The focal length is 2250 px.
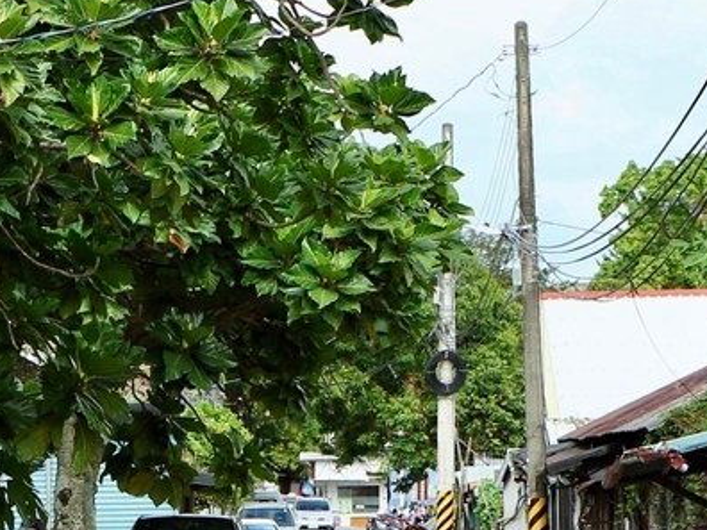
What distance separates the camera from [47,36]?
16.0 meters

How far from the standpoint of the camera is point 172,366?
1864 centimetres

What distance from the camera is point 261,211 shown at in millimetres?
17869

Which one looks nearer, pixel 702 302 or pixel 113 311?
pixel 113 311

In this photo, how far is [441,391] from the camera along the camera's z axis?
4831cm

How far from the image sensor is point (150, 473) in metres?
20.1

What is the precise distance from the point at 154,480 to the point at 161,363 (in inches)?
61.8

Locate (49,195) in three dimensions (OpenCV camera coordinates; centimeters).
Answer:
(-232, -53, 1724)

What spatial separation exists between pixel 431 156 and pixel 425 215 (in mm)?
555

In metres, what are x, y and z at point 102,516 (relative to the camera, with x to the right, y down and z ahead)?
(-5.49, 5.52, 49.56)

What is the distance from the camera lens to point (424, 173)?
18.4 metres

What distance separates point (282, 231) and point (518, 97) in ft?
73.6

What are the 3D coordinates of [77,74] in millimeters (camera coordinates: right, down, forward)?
(-2003, -1389, 16396)

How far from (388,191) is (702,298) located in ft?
124

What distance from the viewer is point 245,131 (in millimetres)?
17851

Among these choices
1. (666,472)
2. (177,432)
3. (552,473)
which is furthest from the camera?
(552,473)

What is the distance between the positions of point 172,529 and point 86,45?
16749mm

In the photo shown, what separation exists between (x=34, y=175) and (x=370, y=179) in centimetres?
277

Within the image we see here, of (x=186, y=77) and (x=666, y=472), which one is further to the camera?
(x=666, y=472)

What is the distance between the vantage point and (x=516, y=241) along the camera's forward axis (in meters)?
37.8

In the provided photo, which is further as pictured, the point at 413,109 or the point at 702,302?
the point at 702,302

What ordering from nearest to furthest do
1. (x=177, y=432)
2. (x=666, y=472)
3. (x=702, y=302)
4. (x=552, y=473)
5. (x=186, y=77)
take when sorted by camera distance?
1. (x=186, y=77)
2. (x=177, y=432)
3. (x=666, y=472)
4. (x=552, y=473)
5. (x=702, y=302)

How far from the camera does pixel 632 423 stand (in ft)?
110
